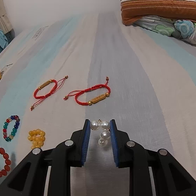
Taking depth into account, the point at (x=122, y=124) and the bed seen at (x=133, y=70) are 157 mm apart.
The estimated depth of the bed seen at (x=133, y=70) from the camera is 266 mm.
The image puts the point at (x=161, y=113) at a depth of 179 mm.
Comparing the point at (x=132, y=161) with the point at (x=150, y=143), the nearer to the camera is the point at (x=132, y=161).
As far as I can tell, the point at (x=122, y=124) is 177 mm from the camera.
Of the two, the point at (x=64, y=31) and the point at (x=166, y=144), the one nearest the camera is the point at (x=166, y=144).
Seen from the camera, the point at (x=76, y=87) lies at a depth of 245 mm.
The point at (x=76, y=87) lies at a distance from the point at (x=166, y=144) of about 221 mm.
